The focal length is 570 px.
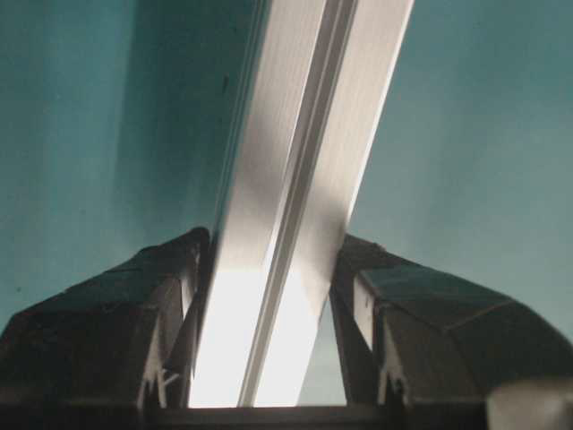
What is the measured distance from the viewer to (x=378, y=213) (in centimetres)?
25.4

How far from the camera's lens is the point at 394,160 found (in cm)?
24.6

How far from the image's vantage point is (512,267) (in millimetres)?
264

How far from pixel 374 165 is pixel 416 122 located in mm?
25

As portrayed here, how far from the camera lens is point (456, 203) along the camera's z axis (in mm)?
253

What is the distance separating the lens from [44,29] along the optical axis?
216mm

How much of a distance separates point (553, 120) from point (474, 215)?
52 mm

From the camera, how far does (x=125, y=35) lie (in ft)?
0.721

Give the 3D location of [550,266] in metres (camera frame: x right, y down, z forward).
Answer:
(0.128, 0.026, 0.265)

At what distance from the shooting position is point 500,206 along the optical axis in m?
0.254

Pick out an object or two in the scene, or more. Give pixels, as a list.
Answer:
- rail (295, 179)

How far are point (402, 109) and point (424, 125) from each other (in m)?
0.012

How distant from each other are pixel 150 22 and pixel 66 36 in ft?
0.107

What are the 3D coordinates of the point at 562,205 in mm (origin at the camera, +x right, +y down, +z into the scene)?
(129, -3, 255)

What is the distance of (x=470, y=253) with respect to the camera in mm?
261
